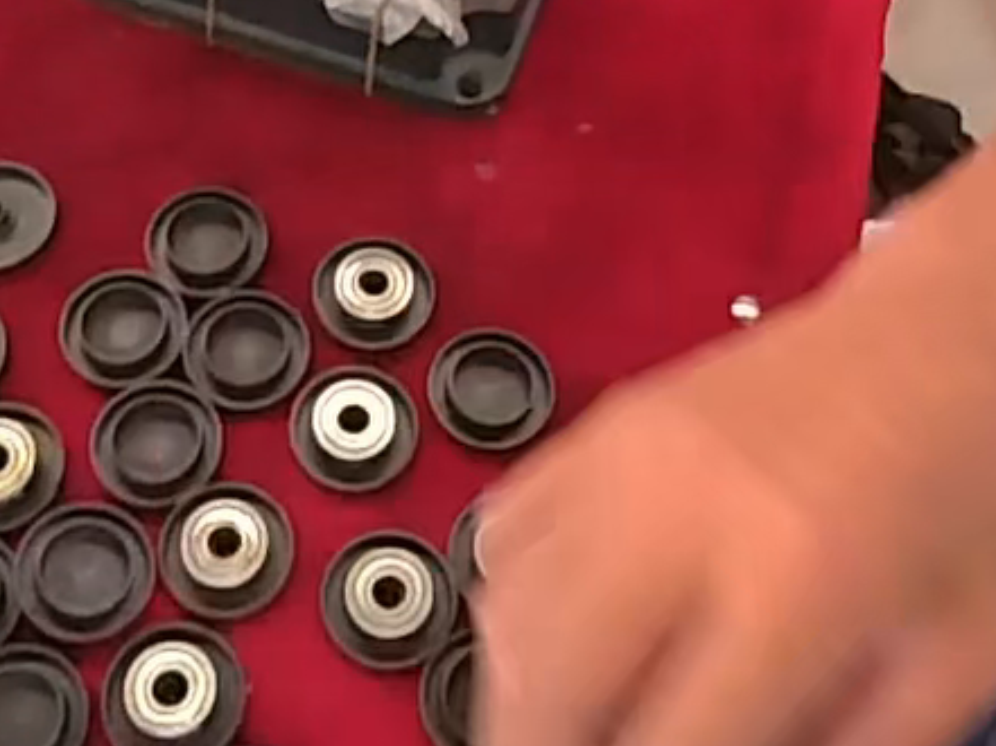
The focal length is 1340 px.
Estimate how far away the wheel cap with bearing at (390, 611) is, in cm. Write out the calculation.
Opposite edges: (390, 533), (390, 672)
Real size ≈ 3.4 cm
Size in pixels = 672 - 533 = 139 px
Depth = focal length * real size / size in pixels = 1340 * 3.4 / 139 = 32.8 cm
